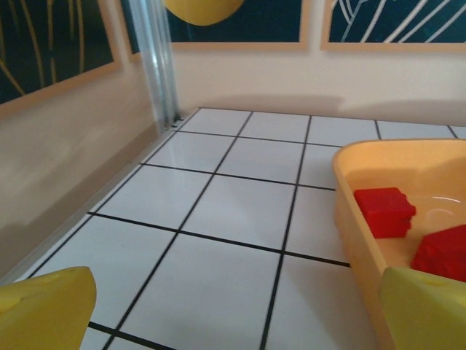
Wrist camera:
**Lateral shift needed to align the end effector with the orange tray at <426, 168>? Tell me briefly.**
Should be 183 mm right.

**What lateral offset separates the red lego at <387, 211> from the gripper's fingertips? Tell me briefly.**
126 mm right, more or less.

**In gripper-forward terms, how far away is the red lego at <387, 211> from the tips? Tell me briefly.**
130 mm from the fingertips.

**How far ahead along the tool axis is the orange tray from the TCP? Tell me briefly.**
Approx. 180 mm.

